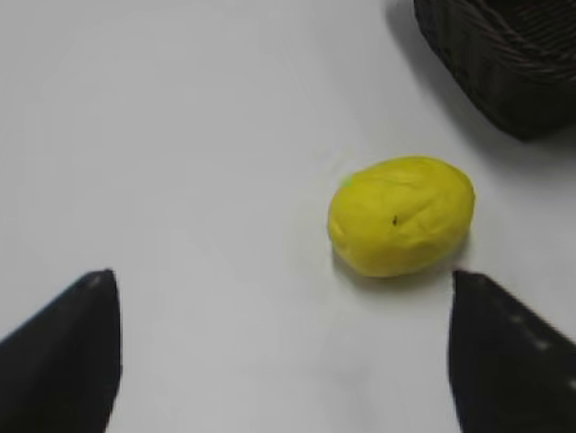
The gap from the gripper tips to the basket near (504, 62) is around 0.270 metres.
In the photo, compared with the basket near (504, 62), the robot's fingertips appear lower.
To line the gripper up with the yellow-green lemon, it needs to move 0.063 metres right.
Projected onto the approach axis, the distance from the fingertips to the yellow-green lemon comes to 0.198 metres.
